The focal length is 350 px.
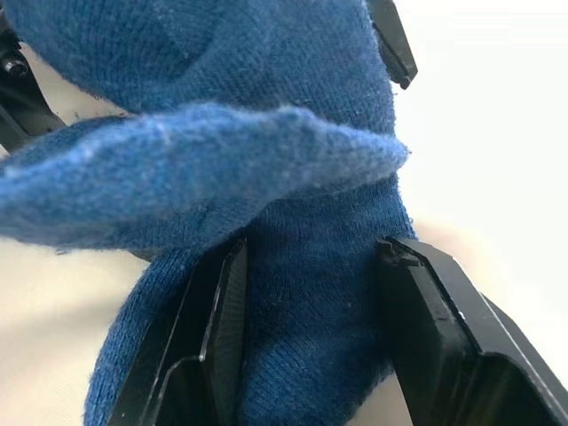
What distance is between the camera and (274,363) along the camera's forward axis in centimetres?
8.1

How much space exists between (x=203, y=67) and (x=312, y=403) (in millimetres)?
75

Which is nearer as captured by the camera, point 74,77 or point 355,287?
point 74,77

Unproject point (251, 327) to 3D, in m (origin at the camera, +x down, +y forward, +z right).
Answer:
(0.029, 0.087, -0.007)

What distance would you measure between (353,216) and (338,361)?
36 millimetres

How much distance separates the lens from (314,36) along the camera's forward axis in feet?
0.235

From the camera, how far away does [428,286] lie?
0.067 metres

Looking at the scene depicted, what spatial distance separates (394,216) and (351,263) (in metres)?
0.018

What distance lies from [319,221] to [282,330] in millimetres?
29

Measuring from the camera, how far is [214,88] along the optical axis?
0.069 metres

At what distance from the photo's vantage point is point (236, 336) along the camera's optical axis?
7.7 centimetres

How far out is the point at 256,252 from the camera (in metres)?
0.092

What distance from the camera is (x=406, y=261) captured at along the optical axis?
0.075 m

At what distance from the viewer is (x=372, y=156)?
0.243 feet

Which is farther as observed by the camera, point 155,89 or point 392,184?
point 392,184

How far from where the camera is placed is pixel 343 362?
0.083m

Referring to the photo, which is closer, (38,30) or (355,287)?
(38,30)

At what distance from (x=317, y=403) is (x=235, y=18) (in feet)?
0.268

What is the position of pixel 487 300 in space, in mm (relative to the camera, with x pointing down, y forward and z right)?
(17, 66, 39)

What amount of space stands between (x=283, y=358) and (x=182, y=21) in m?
0.074

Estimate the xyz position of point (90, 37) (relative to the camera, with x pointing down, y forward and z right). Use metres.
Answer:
(-0.032, 0.062, -0.034)
